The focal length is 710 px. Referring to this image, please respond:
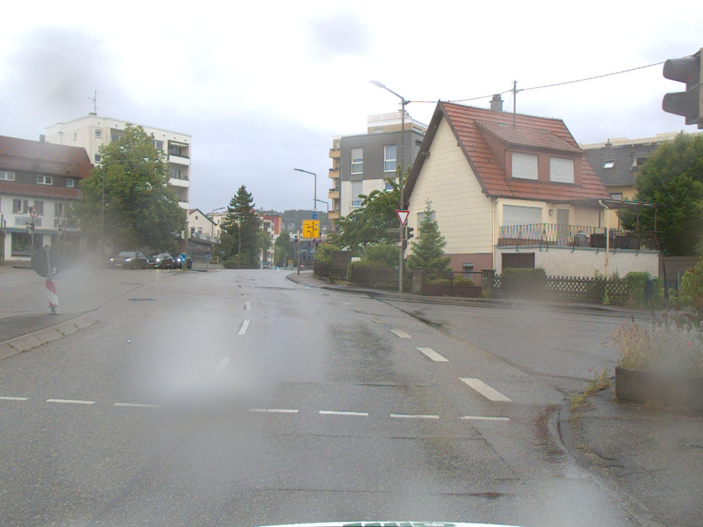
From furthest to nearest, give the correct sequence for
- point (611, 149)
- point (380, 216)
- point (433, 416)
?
point (611, 149)
point (380, 216)
point (433, 416)

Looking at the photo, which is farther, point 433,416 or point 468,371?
point 468,371

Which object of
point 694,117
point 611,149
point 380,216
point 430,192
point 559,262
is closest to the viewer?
point 694,117

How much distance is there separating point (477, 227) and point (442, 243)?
7.81 feet

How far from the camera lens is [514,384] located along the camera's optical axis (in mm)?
9014

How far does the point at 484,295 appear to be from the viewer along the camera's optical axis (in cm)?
2892

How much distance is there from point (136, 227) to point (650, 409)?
71412mm

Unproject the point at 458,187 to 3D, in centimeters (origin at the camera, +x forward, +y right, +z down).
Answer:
(3501, 532, -357)

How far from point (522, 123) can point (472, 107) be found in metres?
3.10

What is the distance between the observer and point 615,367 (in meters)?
8.46

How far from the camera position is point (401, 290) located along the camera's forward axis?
31.7m

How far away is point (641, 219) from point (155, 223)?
159 ft

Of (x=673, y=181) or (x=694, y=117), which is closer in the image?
(x=694, y=117)

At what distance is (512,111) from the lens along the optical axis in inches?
1477

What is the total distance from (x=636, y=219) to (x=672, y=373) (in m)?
36.6

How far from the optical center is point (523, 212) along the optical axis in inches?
1312

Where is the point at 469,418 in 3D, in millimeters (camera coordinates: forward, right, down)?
(6936, 1158, 1444)

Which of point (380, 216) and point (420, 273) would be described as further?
point (380, 216)

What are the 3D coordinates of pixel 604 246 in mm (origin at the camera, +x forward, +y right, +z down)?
(31425, 11262, -739)

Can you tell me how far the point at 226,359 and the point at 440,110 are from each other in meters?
27.4

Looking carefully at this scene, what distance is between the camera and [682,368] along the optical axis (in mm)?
6989

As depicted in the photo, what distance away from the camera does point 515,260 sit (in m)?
31.7

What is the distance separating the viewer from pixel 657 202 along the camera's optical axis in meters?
39.5
